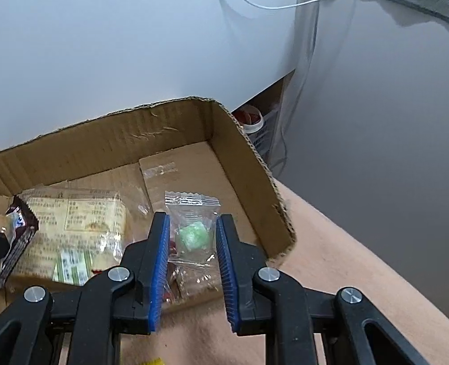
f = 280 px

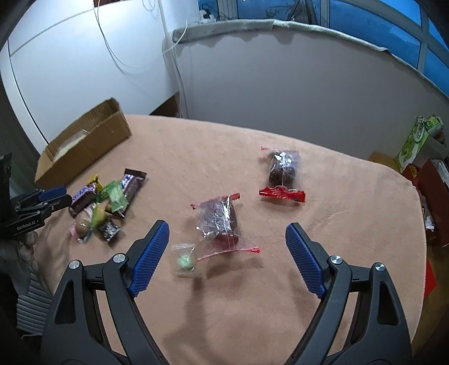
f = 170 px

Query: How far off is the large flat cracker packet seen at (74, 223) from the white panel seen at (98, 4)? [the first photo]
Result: 8.4 inches.
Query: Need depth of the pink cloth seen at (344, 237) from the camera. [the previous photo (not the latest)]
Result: 9.4 inches.
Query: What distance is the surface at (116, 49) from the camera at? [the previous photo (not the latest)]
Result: 10.4 inches.
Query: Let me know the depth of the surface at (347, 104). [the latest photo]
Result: 19.1 inches.
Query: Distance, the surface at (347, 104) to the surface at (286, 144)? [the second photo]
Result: 19.1 inches.
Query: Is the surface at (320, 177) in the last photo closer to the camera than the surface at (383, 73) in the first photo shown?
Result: Yes.
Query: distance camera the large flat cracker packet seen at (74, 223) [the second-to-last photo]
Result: 7.4 inches.
